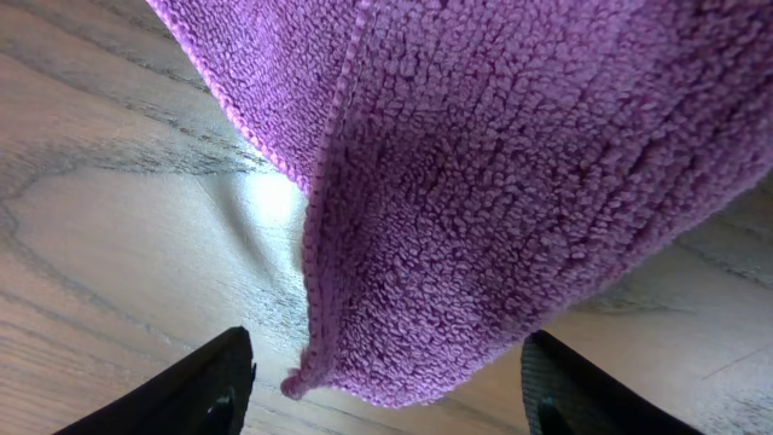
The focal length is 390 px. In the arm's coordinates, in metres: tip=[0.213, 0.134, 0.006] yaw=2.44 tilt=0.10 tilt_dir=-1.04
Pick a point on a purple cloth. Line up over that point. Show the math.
Purple cloth: pixel (509, 138)
Where the gripper would land: (383, 350)
Error right in the image ~ 0.024 m
Error up in the image ~ 0.053 m
Image right, in the arm's axes = (cos(yaw), sin(yaw)) = (cos(2.44), sin(2.44)) = (-0.764, 0.645)
Image up, in the arm's axes = (-sin(yaw), cos(yaw)) = (-0.645, -0.764)
Move = error right * image right + error up * image up = 0.024 * (-0.764, 0.645) + 0.053 * (-0.645, -0.764) = (-0.053, -0.025) m
Goal = tip + move = (0.213, 0.134) + (-0.053, -0.025) = (0.160, 0.109) m
Distance to move = sqrt((-0.053)**2 + (-0.025)**2) = 0.059 m
Lined up already (within 0.02 m)? 0.059 >= 0.02, so no
